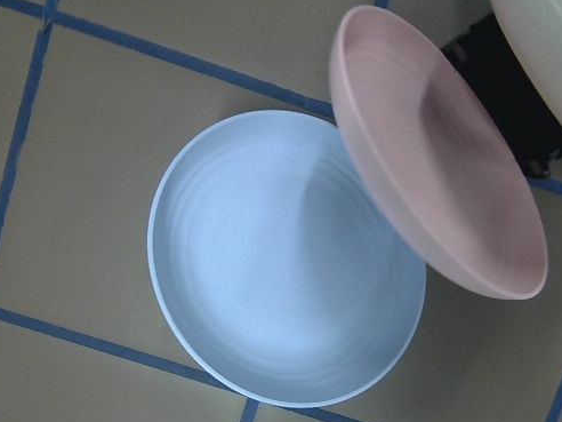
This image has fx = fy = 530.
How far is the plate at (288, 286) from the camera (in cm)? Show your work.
Physical span ~ 21.7 cm
Opposite edges: (195, 138), (360, 391)
Span in the image = sqrt((360 - 195)**2 + (391 - 138)**2) = 302 px
Distance from the camera = focal length * physical span / span in the image = 530 * 21.7 / 302 = 38.1 cm
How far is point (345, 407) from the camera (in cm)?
43.8
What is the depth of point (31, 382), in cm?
42.8
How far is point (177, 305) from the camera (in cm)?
38.9
